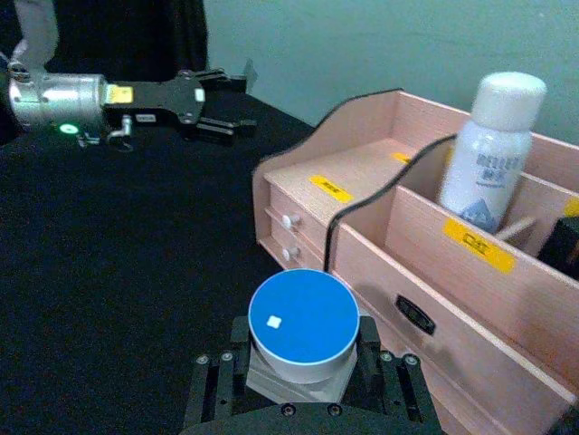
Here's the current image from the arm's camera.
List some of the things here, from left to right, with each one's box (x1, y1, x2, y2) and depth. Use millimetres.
pink wooden storage box: [253, 91, 579, 435]; 241 mm
black box: [538, 217, 579, 279]; 212 mm

